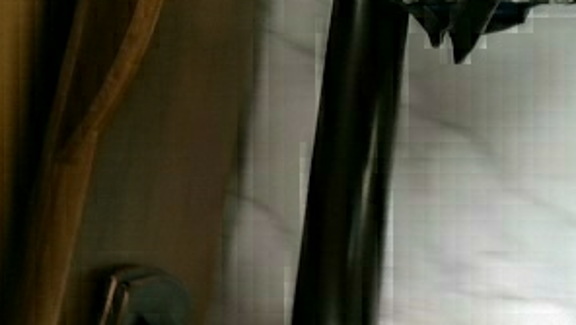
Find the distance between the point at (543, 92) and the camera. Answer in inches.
8.9 inches

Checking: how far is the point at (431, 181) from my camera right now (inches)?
8.9 inches

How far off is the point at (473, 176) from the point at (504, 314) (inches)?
2.0 inches

